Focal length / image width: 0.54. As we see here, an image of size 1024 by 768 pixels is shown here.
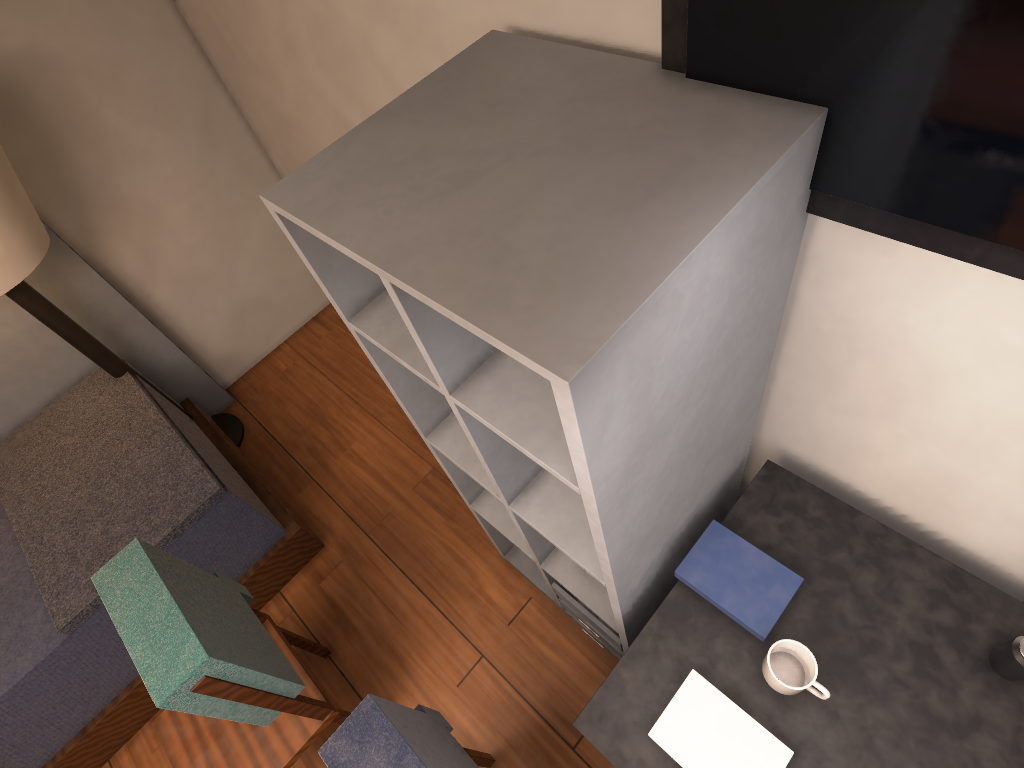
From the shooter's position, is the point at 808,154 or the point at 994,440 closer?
the point at 808,154

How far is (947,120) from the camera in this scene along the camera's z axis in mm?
678

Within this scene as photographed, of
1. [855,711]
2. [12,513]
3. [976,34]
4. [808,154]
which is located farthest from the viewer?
[12,513]

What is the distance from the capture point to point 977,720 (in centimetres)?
108.2

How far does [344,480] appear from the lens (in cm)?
275.5

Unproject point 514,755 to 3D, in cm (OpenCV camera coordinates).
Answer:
(0.9, 127.4, 195.7)

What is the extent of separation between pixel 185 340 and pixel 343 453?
1.049m

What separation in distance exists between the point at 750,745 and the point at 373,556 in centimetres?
175.2

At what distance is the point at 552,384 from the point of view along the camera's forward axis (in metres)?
0.625

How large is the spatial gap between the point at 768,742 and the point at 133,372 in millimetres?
2744

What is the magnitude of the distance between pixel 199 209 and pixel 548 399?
99.24 inches

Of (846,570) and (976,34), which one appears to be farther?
(846,570)

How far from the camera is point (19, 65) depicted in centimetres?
206.5

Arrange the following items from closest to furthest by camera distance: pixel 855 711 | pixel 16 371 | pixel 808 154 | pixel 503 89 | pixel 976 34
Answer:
pixel 976 34, pixel 808 154, pixel 503 89, pixel 855 711, pixel 16 371

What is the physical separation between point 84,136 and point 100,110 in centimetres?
12.3

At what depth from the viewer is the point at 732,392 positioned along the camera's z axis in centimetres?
111.5

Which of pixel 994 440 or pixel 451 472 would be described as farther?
pixel 451 472

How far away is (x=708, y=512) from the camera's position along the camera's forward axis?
61.05 inches

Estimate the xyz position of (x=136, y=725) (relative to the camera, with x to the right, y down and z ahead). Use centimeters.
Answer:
(-148.1, 134.7, 225.1)

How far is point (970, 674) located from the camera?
1124 millimetres

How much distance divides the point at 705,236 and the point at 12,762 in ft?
9.010

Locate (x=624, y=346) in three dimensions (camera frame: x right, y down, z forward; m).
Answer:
(0.128, -0.043, 0.651)

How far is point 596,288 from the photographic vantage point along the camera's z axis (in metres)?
0.662
